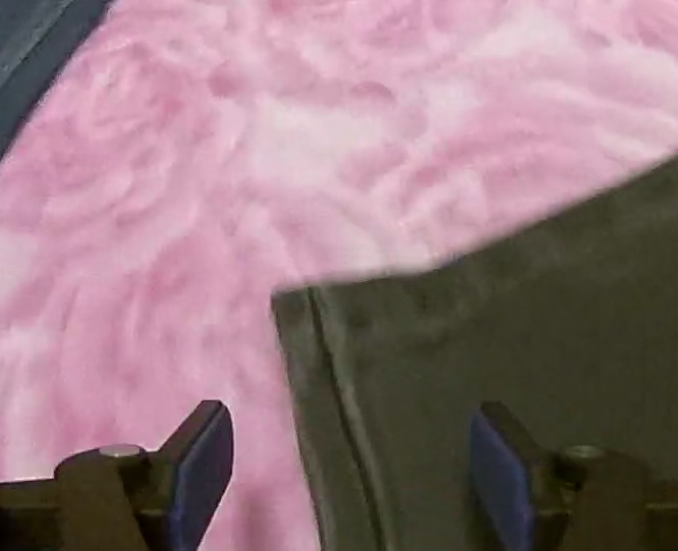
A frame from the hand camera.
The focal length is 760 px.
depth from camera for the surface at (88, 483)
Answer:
9.5cm
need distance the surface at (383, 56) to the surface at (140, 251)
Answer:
10.2cm
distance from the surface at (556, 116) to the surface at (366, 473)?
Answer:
12.0cm
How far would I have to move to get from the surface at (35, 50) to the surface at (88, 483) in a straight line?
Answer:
23.8cm
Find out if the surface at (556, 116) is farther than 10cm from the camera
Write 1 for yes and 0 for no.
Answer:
1
